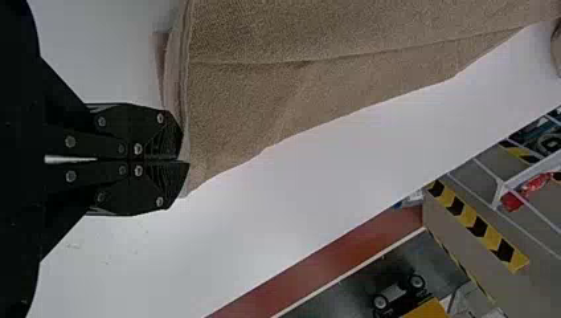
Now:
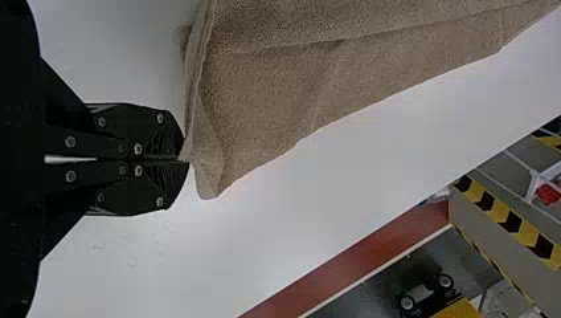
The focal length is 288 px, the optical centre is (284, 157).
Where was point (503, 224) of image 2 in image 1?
[471, 229]
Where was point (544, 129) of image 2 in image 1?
[511, 139]
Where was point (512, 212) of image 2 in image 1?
[479, 218]
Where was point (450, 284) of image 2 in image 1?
[421, 284]
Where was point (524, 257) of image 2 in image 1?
[488, 260]
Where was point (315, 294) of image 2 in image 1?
[291, 293]
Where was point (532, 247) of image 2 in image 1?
[495, 251]
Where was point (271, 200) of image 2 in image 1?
[244, 204]
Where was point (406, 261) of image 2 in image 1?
[381, 261]
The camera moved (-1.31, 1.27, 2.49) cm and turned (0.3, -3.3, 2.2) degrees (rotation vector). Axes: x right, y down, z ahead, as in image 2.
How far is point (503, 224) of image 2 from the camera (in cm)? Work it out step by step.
Match in image 1: (471, 229)
Lens distortion: small
Corrected for the turn = (471, 229) rotated by (-0.3, 3.3, -2.2) degrees = (499, 226)
Shift in x = 499 - 503 = -4 px, too small to triangulate
Depth by eye ≈ 180.9 cm
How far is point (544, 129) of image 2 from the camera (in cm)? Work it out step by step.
Match in image 1: (511, 139)
Lens distortion: small
Corrected for the turn = (511, 139) rotated by (-0.3, 3.3, -2.2) degrees = (538, 130)
Shift in x = 538 - 544 = -6 px, too small to triangulate
Depth by eye ≈ 204.0 cm
